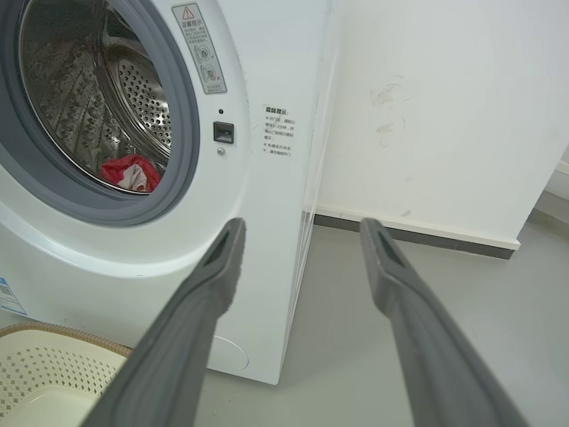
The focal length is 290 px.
Input: From the camera, how far is the cream basket at (22, 380)? Report lengths in centimetres.
Output: 49.7 centimetres
Input: what is distance between the white washing machine at (99, 261) and the cream basket at (22, 380)
Report lengths in centimetres.
Output: 25.4 centimetres
Input: Say the depth of the white washing machine at (99, 261). Report lengths in centimetres.
Output: 48.6 centimetres
